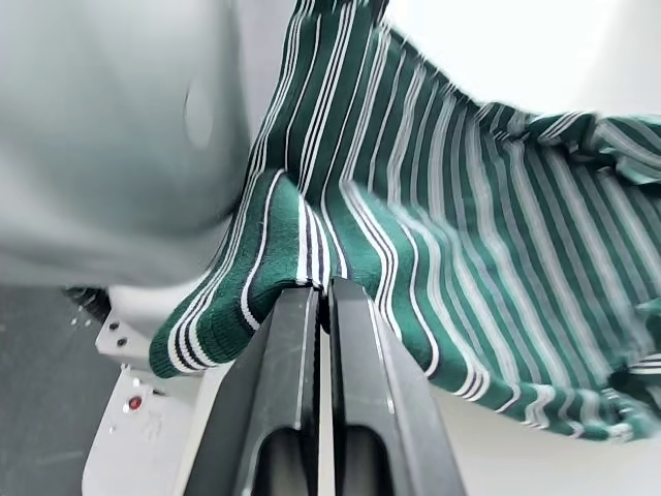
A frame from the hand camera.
(1) Tell me if the point at (253, 358) is farther away than the point at (596, 175). Yes or no?
Solution: No.
(2) From the camera, how far is the point at (653, 274) (mm)? A rough figure will do.
Solution: Approx. 209 millimeters.
(3) Is the point at (642, 312) nearer the camera than the point at (198, 460), or is it the reverse?
Solution: The point at (198, 460).
(4) How far does the camera sit from the point at (438, 107) (mm)? A rough figure will do.
Solution: Approx. 235 millimeters.
(5) At what distance from the camera does the point at (502, 255) appear (mm)? A rough figure will do.
Solution: Approx. 217 millimeters.
(6) From the point at (438, 107), how far is the point at (253, 358) (mm)? A rough figure will do.
Solution: Approx. 240 millimeters.
(7) If I drew a straight line from the point at (502, 255) to the point at (596, 175), how long would it be (mm)? A rough figure will do.
Solution: Approx. 113 millimeters.
